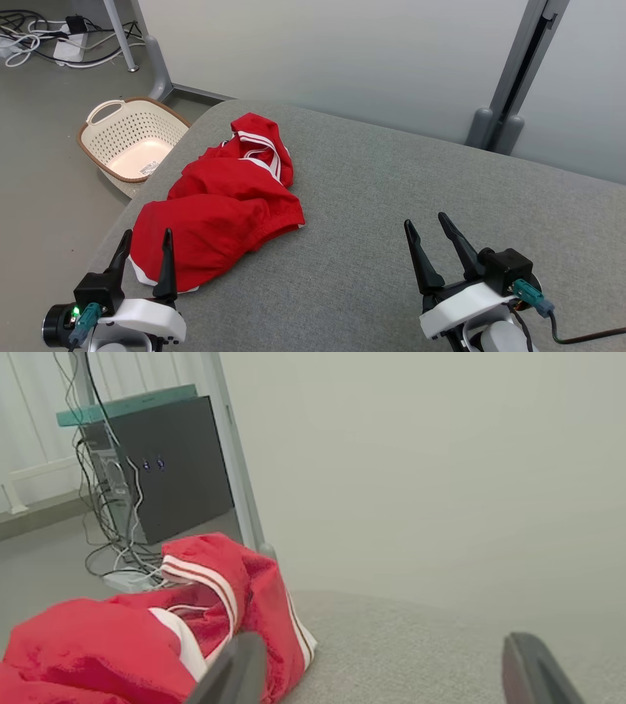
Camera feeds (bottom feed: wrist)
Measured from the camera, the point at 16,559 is 2421 millimeters away.
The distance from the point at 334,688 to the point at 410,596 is 565 millimeters.
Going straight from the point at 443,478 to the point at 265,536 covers 450 millimeters.
